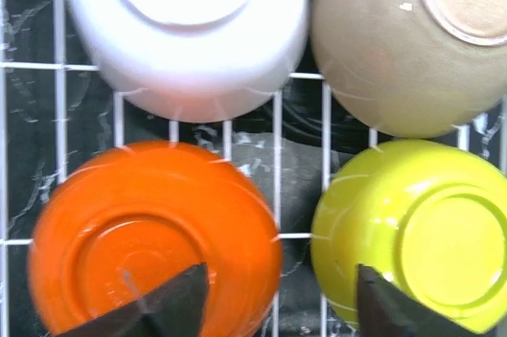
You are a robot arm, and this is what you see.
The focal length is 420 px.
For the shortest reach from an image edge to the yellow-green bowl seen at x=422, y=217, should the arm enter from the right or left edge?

right

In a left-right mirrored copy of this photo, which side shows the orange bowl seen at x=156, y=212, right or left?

right

